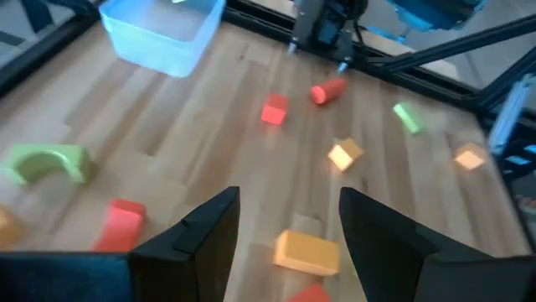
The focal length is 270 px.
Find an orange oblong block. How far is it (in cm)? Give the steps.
Position in the image: (306, 252)
Edge pixels: (276, 245), (338, 261)
Apparent span = √((338 - 276)² + (261 - 245)²) = 64 px
Actual span ≈ 6.6 cm
Depth = focal length × actual span / apparent span = 270 × 6.6 / 64 = 27.8 cm
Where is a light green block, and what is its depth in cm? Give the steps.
Position in the image: (404, 110)
Edge pixels: (399, 103), (420, 131)
Apparent span = √((420 - 399)² + (131 - 103)²) = 35 px
Actual span ≈ 6.3 cm
Depth = focal length × actual span / apparent span = 270 × 6.3 / 35 = 48.6 cm
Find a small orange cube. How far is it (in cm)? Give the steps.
Position in the image: (345, 152)
Edge pixels: (334, 163), (355, 143)
Apparent span = √((355 - 334)² + (163 - 143)²) = 29 px
Actual span ≈ 3.9 cm
Depth = focal length × actual span / apparent span = 270 × 3.9 / 29 = 36.3 cm
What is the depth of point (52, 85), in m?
0.339
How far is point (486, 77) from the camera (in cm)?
55.8
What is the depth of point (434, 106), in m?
0.549
